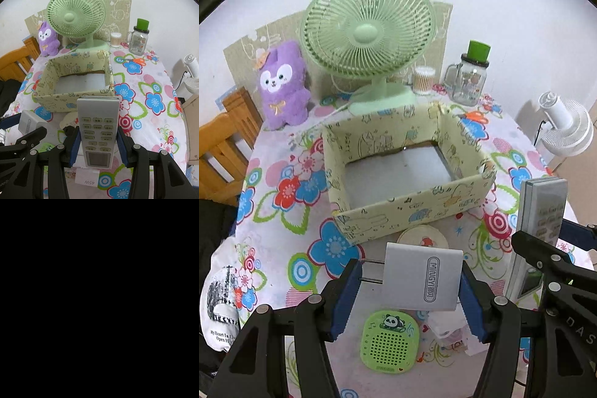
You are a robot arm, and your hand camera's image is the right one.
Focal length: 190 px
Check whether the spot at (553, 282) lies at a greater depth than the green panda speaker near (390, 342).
no
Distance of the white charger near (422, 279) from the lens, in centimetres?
Estimated at 9.6 cm.
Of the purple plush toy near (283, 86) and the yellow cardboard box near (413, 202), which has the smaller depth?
Going with the yellow cardboard box.
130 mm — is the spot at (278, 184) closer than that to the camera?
no
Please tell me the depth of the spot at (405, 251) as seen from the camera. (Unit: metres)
That's 0.100 m.
